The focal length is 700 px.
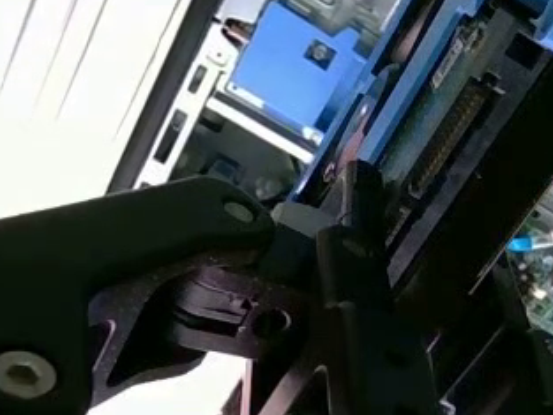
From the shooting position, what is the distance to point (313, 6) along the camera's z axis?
0.29 meters

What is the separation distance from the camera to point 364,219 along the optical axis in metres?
0.12

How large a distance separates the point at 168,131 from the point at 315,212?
196mm

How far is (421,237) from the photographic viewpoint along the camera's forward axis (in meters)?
0.13

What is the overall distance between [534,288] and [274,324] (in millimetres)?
402

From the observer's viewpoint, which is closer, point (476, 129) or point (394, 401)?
point (394, 401)

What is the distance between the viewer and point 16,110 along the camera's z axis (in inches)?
20.15

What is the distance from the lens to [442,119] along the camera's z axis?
135 mm

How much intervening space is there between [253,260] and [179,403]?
0.30m

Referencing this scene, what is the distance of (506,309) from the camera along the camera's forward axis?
0.13 metres

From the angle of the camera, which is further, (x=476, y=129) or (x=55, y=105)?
(x=55, y=105)

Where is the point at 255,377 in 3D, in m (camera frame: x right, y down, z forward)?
(-0.003, 0.028, 0.113)

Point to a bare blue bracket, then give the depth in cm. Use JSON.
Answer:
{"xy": [288, 66], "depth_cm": 29.6}

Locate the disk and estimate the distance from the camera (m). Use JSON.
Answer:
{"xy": [500, 128], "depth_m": 0.119}

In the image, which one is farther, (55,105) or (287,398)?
(55,105)

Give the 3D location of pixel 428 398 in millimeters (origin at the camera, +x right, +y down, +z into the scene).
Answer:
(19, 24, 85)

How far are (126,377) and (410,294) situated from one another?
5.5cm

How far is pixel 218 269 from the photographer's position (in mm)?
106

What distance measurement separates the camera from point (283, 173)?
488 millimetres
